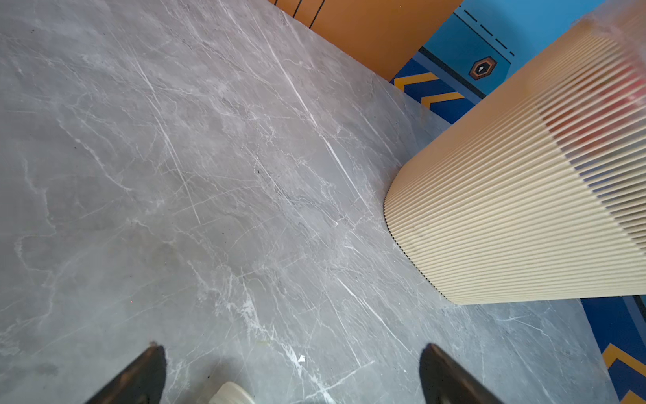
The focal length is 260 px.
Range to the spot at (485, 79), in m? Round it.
0.60
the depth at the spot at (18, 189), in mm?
177
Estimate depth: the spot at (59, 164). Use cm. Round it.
20
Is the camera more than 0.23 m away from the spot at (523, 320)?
Yes
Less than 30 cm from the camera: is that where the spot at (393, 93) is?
No
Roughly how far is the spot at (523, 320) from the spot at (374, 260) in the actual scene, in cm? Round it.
33
